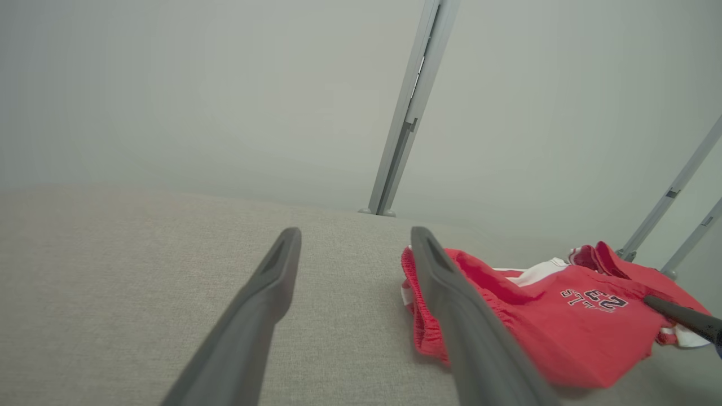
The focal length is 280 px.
Please tell me the depth of the garment located at (564, 327) as seen from the camera. Measure in m. Not visible? Then just say "not visible".
Answer:
0.263 m
Give me the range from the camera to pixel (471, 34). Measure in m.
Answer:
0.602 m
